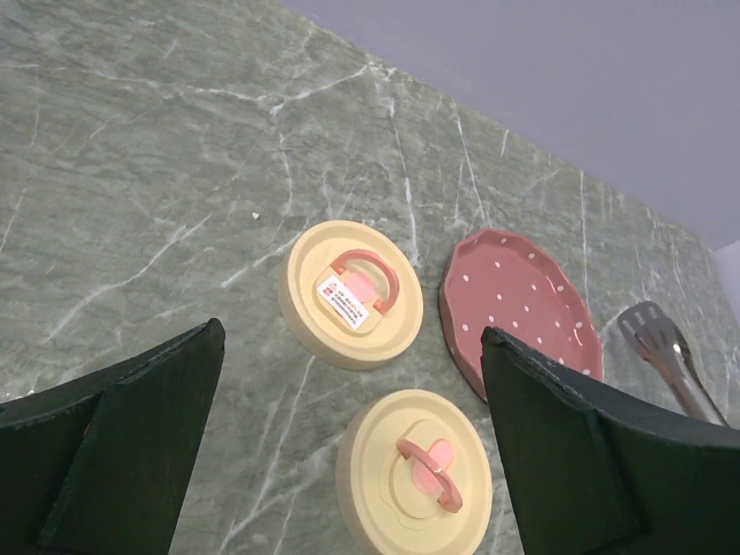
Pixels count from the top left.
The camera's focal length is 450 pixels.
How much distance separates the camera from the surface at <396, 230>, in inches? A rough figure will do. 16 in
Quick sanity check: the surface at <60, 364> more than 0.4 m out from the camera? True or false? False
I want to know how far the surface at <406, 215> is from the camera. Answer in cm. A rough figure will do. 43 cm
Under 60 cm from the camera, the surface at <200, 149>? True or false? True
